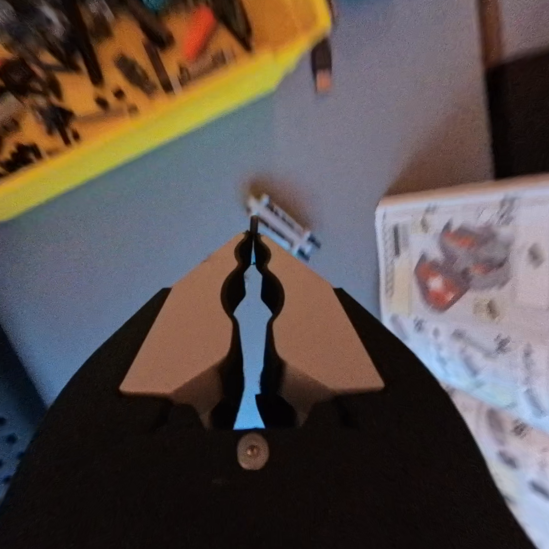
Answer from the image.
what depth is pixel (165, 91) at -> about 0.214 m
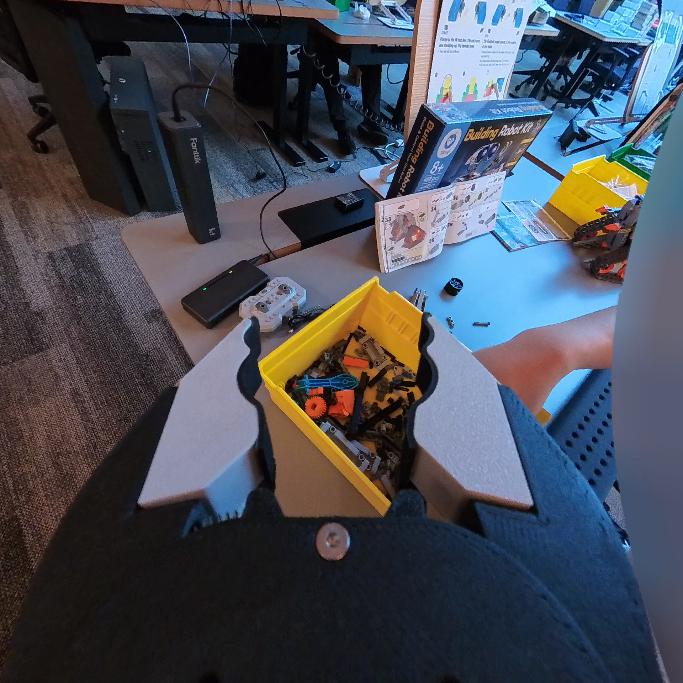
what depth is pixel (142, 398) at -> about 1.014 m
